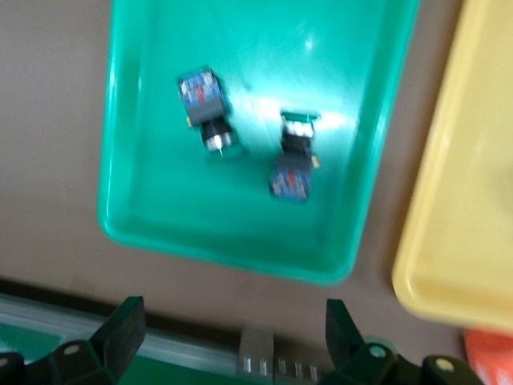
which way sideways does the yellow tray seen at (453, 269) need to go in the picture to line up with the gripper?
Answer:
left
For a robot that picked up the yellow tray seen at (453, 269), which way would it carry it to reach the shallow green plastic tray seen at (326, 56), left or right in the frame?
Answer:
left
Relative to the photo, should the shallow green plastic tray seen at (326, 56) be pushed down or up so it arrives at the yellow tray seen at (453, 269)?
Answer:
down
